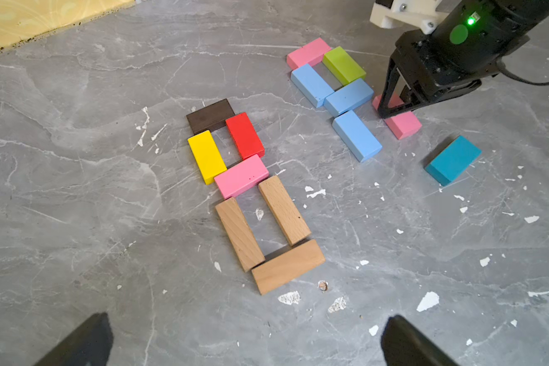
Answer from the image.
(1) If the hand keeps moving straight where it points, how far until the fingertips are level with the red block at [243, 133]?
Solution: 27.4 centimetres
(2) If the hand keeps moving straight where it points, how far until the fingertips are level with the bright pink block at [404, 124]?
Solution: 27.2 centimetres
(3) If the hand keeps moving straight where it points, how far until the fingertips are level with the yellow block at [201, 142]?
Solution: 26.7 centimetres
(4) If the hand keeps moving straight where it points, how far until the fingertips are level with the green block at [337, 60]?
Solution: 35.5 centimetres
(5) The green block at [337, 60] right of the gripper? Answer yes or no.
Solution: yes
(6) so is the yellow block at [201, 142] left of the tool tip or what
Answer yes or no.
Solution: yes
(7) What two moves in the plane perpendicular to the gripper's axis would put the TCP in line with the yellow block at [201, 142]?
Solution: 5.0 centimetres to the left and 4.1 centimetres down
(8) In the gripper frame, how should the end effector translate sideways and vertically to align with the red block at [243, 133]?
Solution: 0.3 centimetres to the right and 3.3 centimetres down
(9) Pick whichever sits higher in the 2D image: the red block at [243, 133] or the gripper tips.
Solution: the red block at [243, 133]
